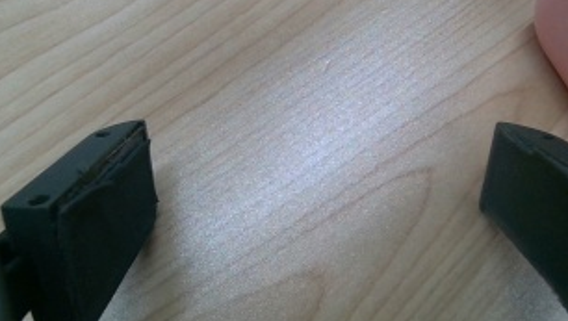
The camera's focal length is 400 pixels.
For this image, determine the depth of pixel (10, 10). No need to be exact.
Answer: 13 cm
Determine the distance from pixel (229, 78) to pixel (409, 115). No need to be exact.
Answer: 5 cm
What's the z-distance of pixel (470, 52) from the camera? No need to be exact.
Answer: 12 cm
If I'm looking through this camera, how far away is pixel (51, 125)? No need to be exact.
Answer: 11 cm
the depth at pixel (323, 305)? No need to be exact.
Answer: 9 cm
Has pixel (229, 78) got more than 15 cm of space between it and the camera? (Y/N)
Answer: N
